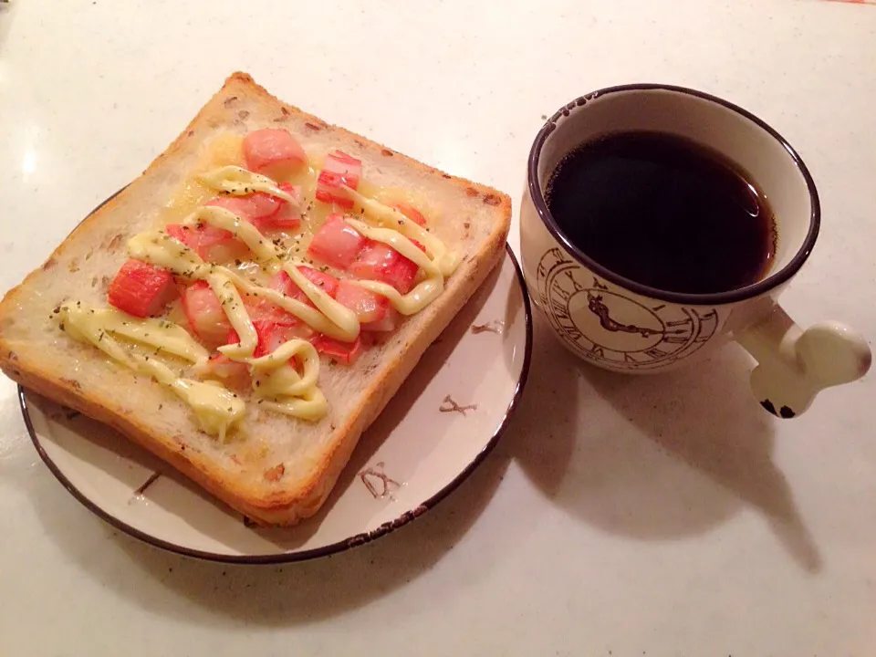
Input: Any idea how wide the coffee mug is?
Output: 9.3 cm
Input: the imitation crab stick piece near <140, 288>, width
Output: 2.0 cm
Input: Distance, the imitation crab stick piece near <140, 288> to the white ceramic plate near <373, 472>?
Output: 10.2 cm
